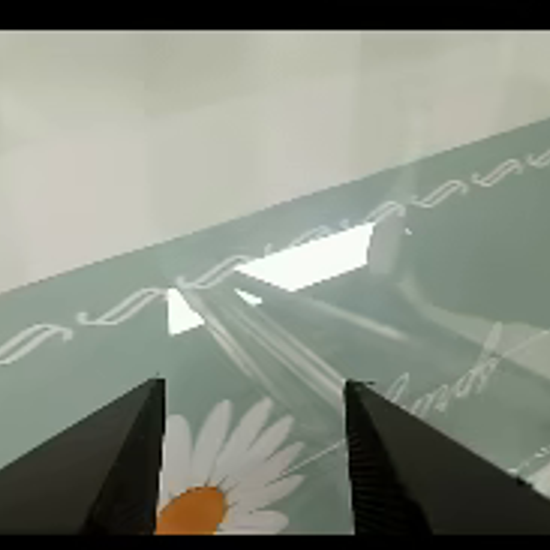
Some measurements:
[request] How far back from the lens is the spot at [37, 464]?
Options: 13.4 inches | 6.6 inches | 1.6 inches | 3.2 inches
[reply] 3.2 inches
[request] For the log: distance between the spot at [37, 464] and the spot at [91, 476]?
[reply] 0.3 inches
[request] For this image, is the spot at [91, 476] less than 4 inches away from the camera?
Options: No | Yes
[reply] Yes
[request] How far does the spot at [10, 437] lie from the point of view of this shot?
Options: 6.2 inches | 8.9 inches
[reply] 8.9 inches
